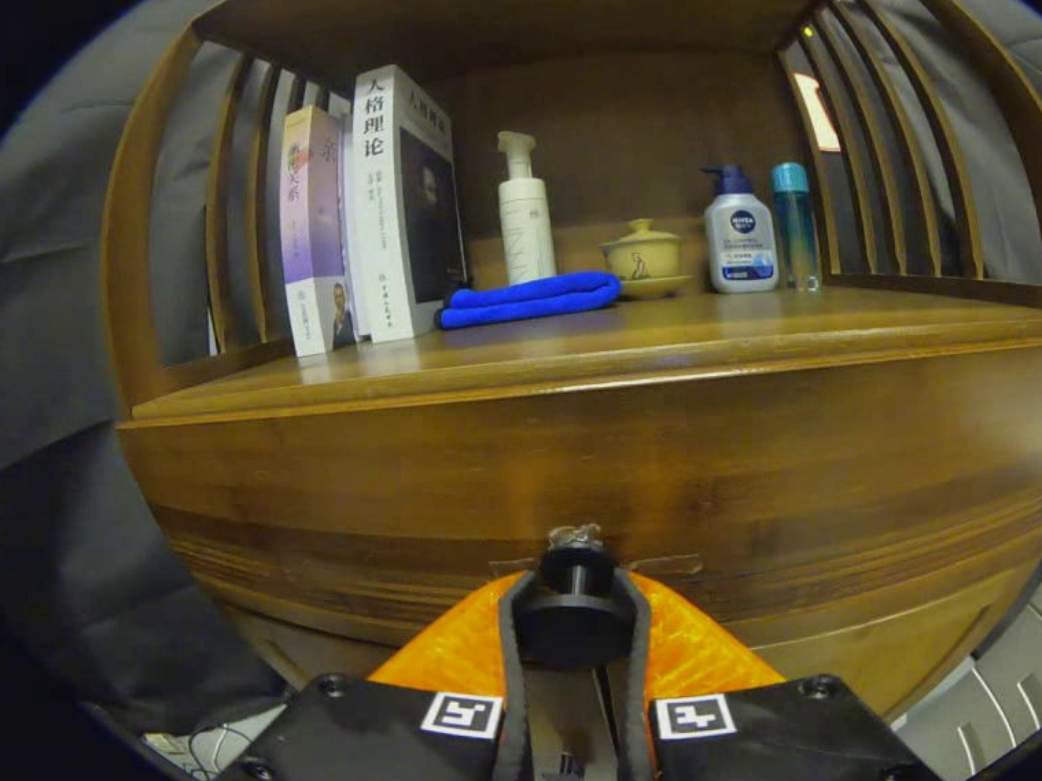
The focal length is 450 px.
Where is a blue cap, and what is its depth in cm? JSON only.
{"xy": [787, 175], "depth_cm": 33.2}
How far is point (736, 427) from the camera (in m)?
0.135
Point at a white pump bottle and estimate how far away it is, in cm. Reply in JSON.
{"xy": [525, 213], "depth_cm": 35.2}
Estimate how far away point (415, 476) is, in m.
0.149
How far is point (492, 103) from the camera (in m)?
0.403
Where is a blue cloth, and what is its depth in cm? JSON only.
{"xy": [573, 291], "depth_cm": 32.5}
